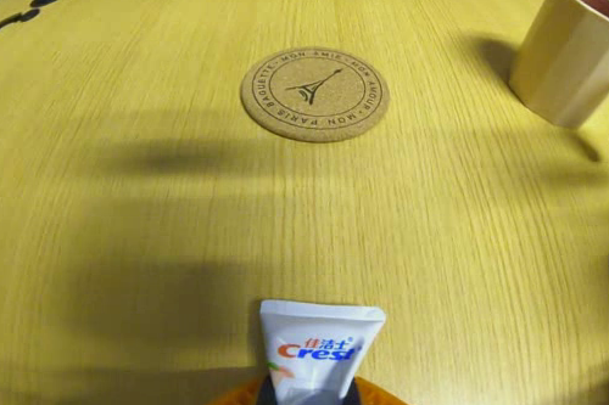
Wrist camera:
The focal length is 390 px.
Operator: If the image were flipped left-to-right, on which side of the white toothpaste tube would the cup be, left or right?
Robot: Left
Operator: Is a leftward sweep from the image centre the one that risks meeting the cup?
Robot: No
